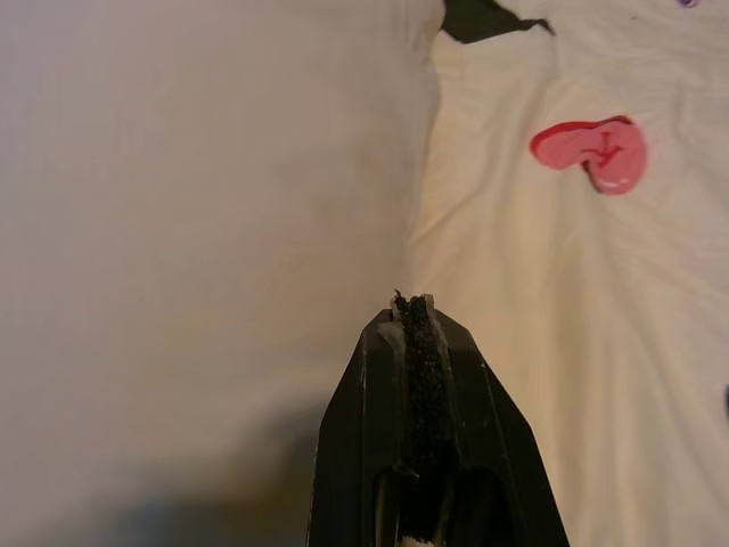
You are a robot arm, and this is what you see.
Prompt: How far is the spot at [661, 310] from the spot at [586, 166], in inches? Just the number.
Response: 4.0

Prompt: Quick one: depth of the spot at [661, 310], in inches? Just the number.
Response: 9.0

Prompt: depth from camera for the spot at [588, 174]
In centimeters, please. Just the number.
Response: 28.3

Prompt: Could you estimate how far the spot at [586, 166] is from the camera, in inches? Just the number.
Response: 11.3

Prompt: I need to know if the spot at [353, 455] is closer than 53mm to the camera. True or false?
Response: False.

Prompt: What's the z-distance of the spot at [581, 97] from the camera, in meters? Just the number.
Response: 0.328

